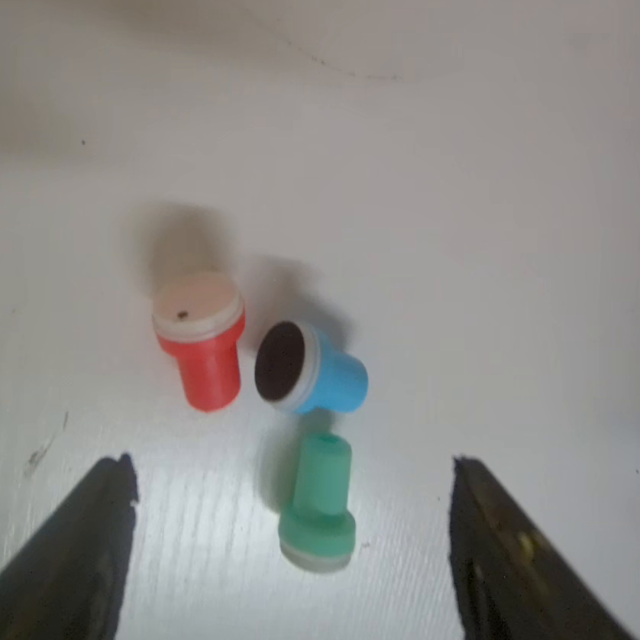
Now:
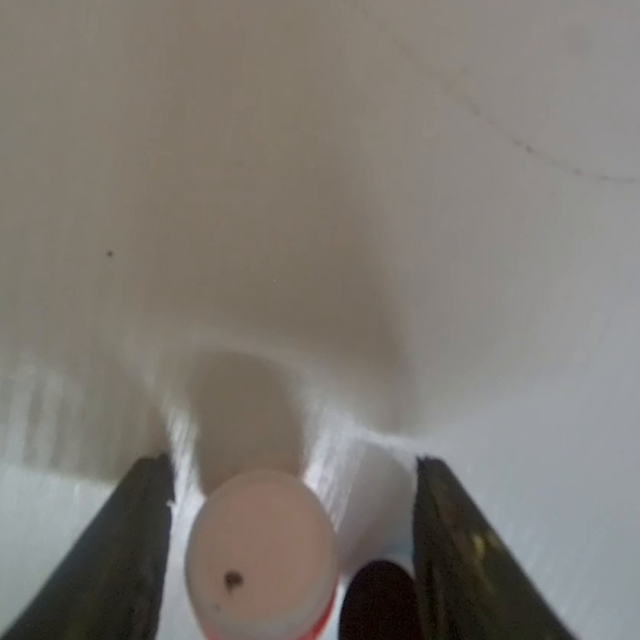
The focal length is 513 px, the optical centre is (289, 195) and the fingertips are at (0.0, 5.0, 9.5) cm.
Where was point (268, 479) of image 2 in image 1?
[198, 271]
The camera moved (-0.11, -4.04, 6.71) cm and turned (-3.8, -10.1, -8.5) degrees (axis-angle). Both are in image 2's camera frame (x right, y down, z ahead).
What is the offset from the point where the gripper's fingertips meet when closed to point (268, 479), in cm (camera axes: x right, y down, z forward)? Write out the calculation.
Match in image 1: (198, 271)
Lens distortion: small
Without the rotation = (198, 271) rotated by (3.8, 10.1, 8.5) degrees = (282, 228)
Shift in y = 228 - 479 = -251 px
Pixels from centre = 228 - 195 = 33 px
Depth = (focal length · move down - pixels from centre · move ahead) / shift = (513 · (-4.04) - 33 · 6.71) / (-251) = (-2072.52 - 221.43) / (-251) = -2293.95 / (-251) = 9.1 cm
Right of the camera ≈ -0.4 cm
Down from the camera ≈ 4.7 cm
Offset = (right, down, depth) - fingertips = (-0.4, 4.7, 9.1) - (0.0, 5.0, 9.5) = (-0.4, -0.3, -0.4) cm
If I closed now, would that point be between the fingertips? yes
